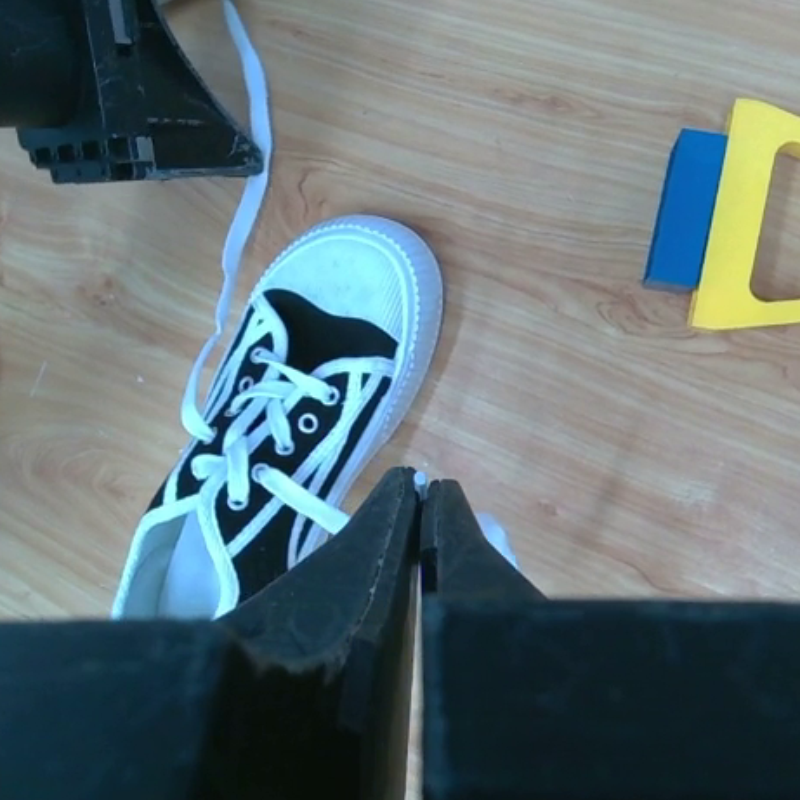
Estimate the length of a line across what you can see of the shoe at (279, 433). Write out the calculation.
Real span ~ 7.9 cm
Opposite edges: (209, 394), (356, 476)
Span in the image = sqrt((356 - 209)**2 + (476 - 394)**2) = 168 px
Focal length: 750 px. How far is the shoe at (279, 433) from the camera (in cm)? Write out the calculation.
Depth = focal length * real span / span in the image = 750 * 7.9 / 168 = 35.3 cm
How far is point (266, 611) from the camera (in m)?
0.08
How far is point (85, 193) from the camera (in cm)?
42.8
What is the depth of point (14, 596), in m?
0.44
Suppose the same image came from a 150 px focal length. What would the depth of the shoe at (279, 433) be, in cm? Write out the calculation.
Depth = focal length * real span / span in the image = 150 * 7.9 / 168 = 7.1 cm
